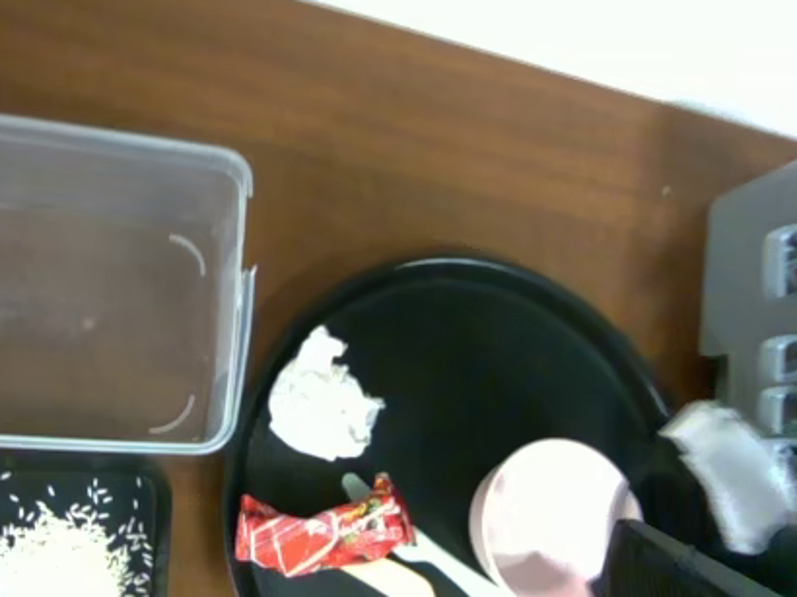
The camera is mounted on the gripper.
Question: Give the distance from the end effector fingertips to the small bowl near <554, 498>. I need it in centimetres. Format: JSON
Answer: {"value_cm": 42.6}

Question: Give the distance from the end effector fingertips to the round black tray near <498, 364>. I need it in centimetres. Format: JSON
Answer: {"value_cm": 43.2}

